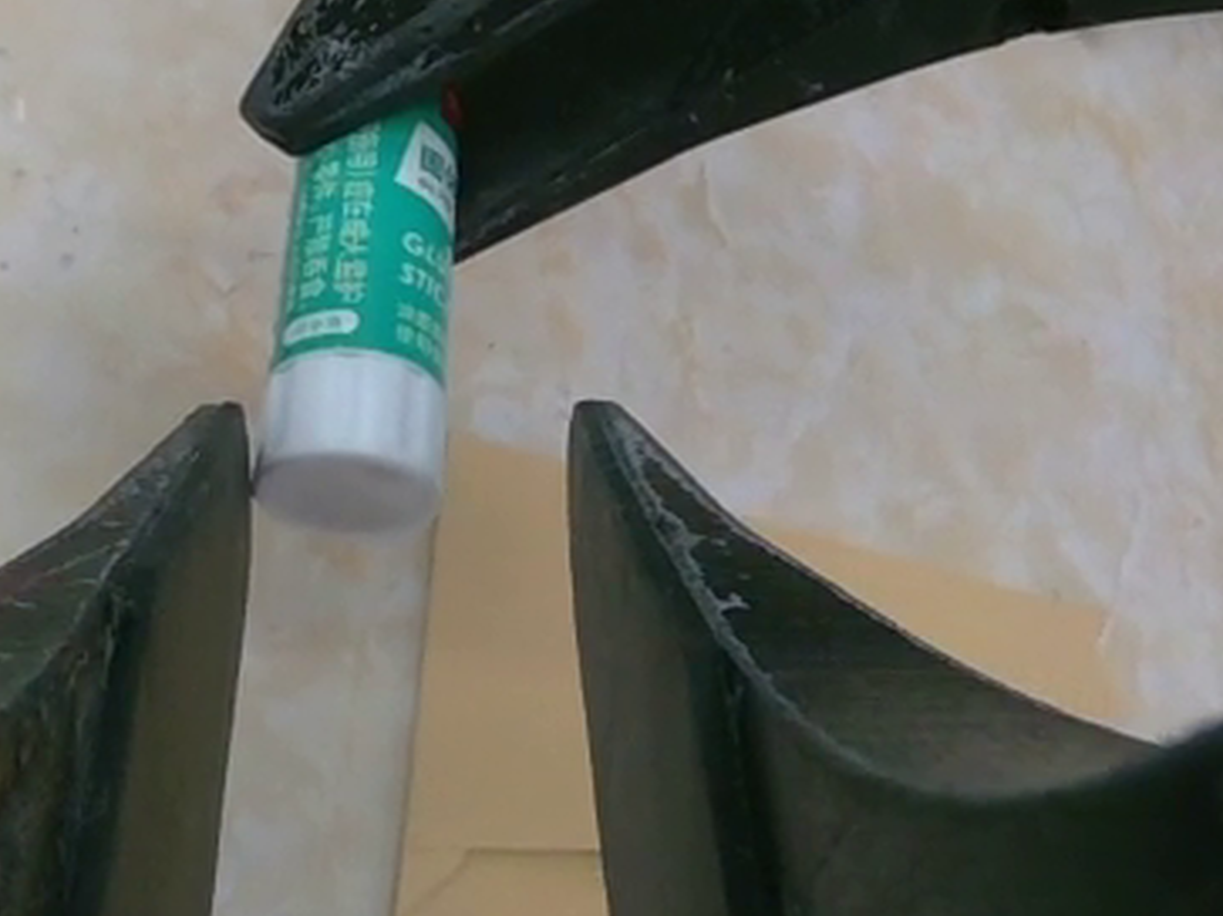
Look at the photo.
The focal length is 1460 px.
Verify: width of the glue stick > 0.7 cm? yes
Could you estimate how far the glue stick is from the camera in centimeters? Roughly 14 cm.
Give me a length estimate for the glue stick. (Unit: centimeters) Approximately 5 cm.
